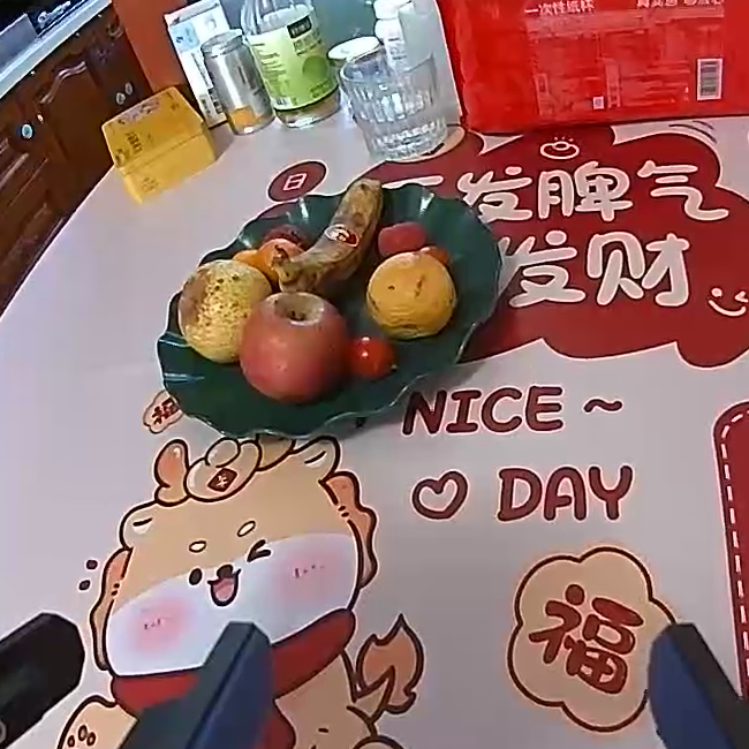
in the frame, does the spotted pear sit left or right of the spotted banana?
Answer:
left
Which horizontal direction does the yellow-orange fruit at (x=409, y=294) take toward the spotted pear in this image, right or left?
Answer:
left
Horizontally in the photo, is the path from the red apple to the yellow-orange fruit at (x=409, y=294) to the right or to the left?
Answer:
right
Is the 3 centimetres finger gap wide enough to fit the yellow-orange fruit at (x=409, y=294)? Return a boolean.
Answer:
false
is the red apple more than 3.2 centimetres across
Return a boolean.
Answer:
true
